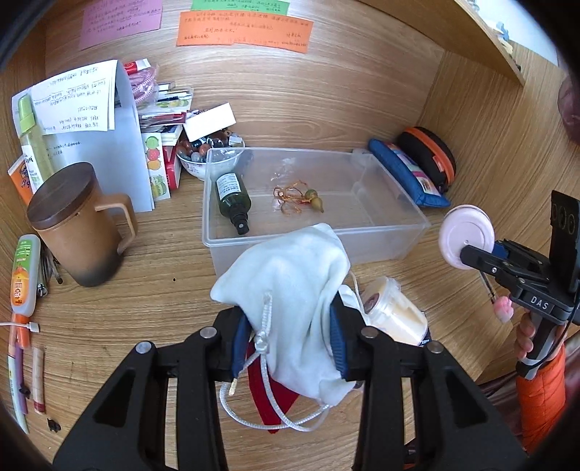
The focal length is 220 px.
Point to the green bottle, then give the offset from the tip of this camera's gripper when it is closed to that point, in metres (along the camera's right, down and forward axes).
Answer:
[234,201], offset (-0.066, -0.075, 0.130)

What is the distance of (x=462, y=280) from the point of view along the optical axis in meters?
0.29

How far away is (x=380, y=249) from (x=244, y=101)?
31.3 centimetres

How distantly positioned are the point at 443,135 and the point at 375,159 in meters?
0.23

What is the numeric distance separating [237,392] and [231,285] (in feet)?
0.42

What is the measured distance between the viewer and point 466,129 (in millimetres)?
308

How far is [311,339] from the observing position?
3.75 inches

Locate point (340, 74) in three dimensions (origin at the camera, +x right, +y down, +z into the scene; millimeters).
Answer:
(93, -294, 322)

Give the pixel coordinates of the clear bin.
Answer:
(417, 232)

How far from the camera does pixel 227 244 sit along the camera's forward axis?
17.3 centimetres

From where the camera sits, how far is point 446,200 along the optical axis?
378mm

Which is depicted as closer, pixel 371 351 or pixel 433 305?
pixel 371 351

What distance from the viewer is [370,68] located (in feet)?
1.05

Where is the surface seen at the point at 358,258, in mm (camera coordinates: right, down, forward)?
(84, 30, 262)

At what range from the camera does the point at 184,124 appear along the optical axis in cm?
25.7

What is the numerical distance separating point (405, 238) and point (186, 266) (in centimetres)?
26.2

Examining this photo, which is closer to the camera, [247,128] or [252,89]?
[252,89]

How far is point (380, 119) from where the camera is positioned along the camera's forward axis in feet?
1.37

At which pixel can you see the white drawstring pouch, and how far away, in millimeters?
[290,290], 99 millimeters

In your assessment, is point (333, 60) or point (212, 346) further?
point (333, 60)
